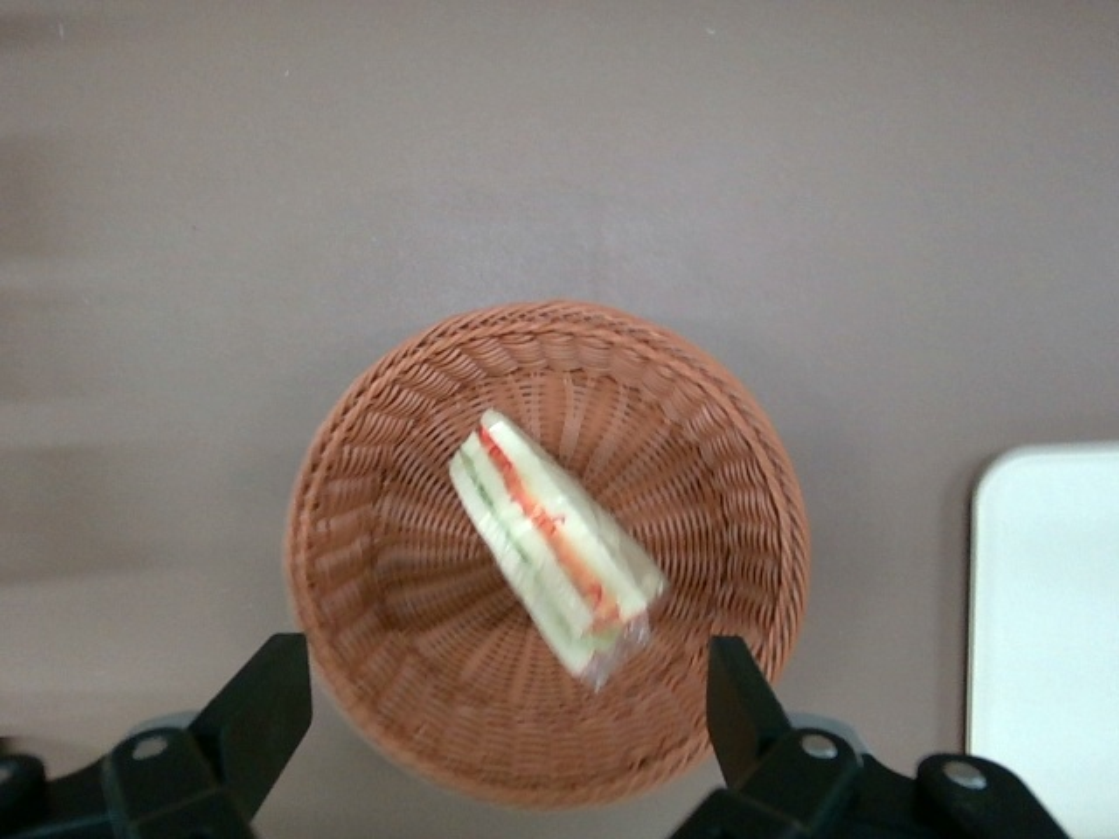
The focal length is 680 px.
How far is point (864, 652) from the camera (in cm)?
43.7
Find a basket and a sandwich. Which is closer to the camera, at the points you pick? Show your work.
Basket: at (385, 525), depth: about 42.0 cm
Sandwich: at (551, 563), depth: about 32.6 cm
Compare the depths: 32.6 < 42.0
Closer to the camera: sandwich
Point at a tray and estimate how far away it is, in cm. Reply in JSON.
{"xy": [1051, 630], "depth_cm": 43.3}
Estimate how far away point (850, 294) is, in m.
0.41
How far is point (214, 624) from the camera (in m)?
0.44
